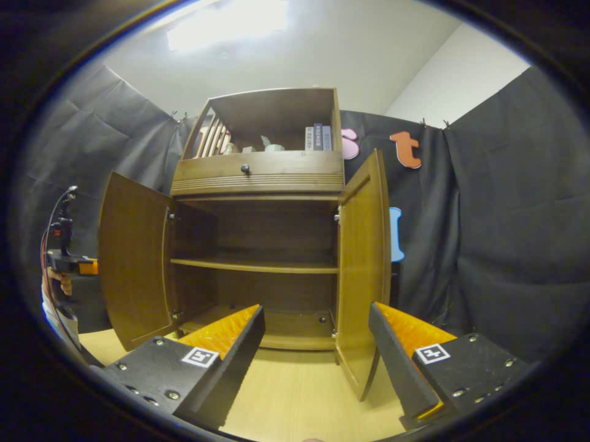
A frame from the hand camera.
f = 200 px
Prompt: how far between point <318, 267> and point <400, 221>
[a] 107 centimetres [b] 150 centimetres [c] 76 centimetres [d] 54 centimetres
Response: [c] 76 centimetres

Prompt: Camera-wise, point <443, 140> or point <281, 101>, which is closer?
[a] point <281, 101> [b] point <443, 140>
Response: [a] point <281, 101>

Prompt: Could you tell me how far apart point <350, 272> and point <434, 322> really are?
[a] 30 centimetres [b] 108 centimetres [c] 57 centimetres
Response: [b] 108 centimetres

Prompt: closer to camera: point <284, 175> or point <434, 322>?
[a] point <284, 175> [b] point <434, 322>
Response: [a] point <284, 175>

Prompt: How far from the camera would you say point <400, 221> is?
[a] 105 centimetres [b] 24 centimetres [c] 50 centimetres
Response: [a] 105 centimetres

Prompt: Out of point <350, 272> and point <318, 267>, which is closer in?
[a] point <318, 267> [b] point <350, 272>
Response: [b] point <350, 272>

